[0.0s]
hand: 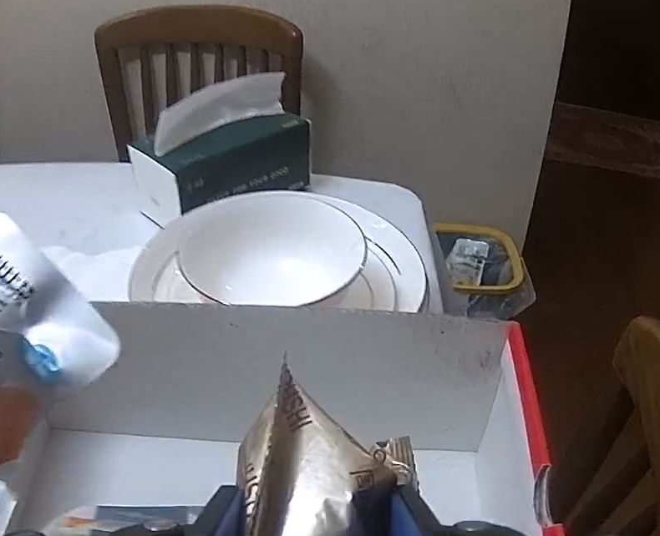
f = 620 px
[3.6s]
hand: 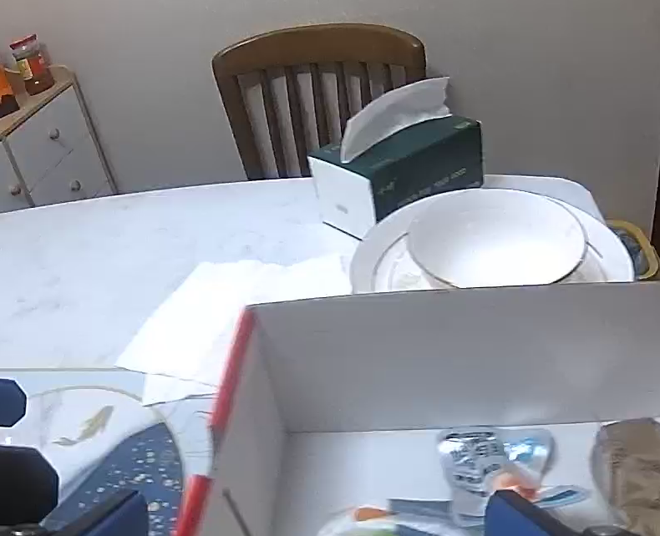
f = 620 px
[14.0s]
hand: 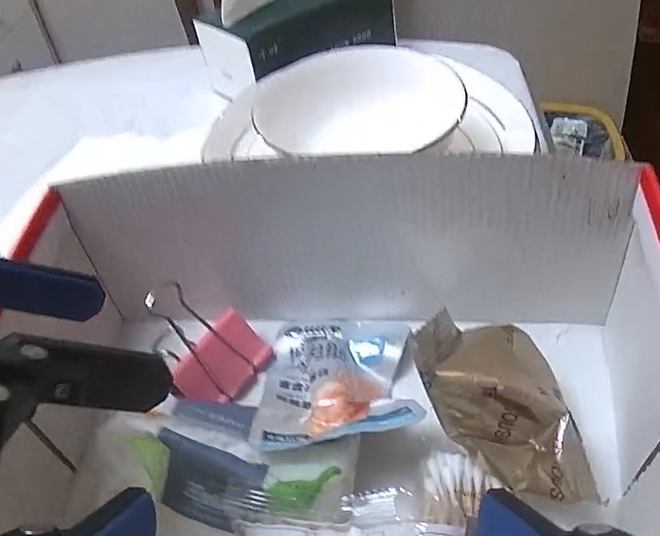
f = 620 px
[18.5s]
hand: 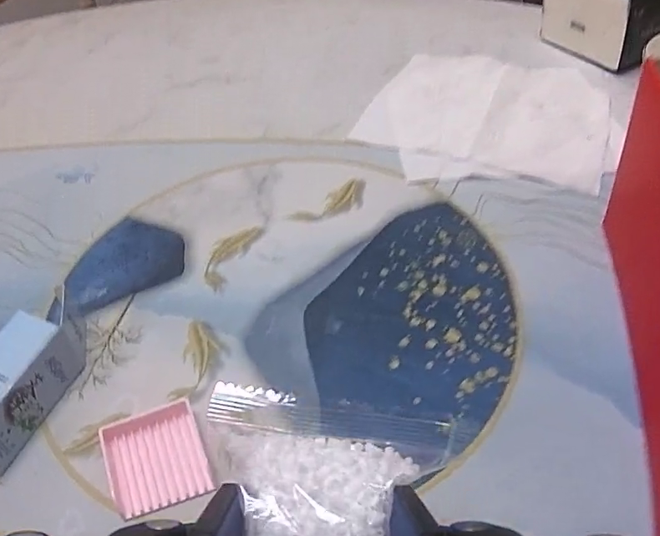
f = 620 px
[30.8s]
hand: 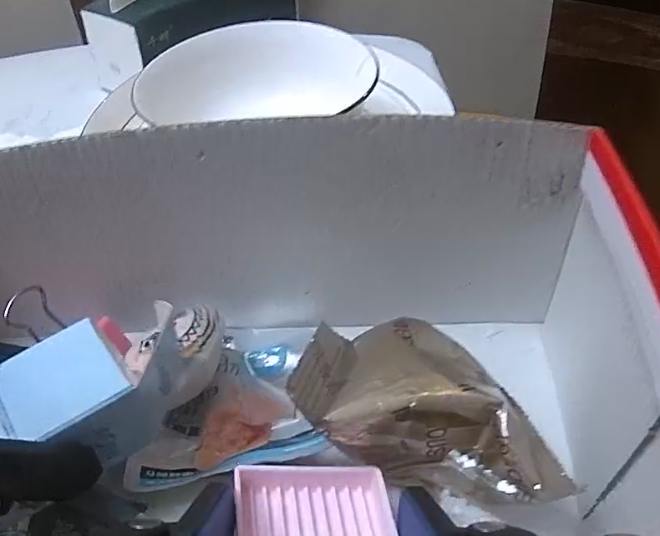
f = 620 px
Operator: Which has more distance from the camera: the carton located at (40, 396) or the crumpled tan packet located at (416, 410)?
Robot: The crumpled tan packet.
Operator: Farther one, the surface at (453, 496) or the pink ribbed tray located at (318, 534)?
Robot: The surface at (453, 496).
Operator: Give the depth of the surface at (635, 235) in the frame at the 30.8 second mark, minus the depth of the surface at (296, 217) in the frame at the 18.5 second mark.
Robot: -18 cm.
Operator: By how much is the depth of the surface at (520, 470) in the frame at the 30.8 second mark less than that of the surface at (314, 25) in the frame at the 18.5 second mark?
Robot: 38 cm.
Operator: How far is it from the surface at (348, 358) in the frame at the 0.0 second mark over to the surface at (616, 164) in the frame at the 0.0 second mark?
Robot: 239 cm.
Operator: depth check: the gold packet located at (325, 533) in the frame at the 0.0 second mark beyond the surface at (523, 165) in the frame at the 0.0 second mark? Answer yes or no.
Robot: No.
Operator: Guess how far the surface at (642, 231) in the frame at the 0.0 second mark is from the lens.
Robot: 199 cm.
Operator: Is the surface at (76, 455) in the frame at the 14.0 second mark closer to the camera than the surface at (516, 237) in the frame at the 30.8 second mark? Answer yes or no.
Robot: No.
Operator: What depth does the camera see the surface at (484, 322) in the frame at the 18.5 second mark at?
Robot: 29 cm.
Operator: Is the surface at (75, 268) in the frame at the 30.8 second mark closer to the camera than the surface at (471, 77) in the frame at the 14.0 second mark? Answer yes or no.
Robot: Yes.
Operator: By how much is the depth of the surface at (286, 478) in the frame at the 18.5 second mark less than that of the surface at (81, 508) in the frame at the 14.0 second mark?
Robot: 13 cm.
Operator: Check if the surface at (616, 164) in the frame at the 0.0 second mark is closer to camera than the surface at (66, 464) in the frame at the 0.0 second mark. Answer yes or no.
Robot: No.
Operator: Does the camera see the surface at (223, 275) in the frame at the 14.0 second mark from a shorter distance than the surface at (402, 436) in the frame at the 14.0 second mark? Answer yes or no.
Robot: No.
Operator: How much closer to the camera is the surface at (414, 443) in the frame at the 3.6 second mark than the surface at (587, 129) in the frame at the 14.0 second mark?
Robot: 83 cm.
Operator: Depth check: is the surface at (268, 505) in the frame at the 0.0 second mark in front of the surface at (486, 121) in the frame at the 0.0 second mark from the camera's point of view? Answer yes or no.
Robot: Yes.
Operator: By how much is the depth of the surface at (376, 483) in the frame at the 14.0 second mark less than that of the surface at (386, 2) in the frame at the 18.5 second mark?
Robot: 34 cm.
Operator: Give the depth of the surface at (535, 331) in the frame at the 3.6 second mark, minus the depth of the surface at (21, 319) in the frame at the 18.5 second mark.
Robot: 5 cm.
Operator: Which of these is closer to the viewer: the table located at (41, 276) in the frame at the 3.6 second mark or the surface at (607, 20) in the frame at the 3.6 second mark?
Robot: The table located at (41, 276) in the frame at the 3.6 second mark.
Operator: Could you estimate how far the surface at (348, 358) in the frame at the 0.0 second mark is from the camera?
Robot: 32 cm.
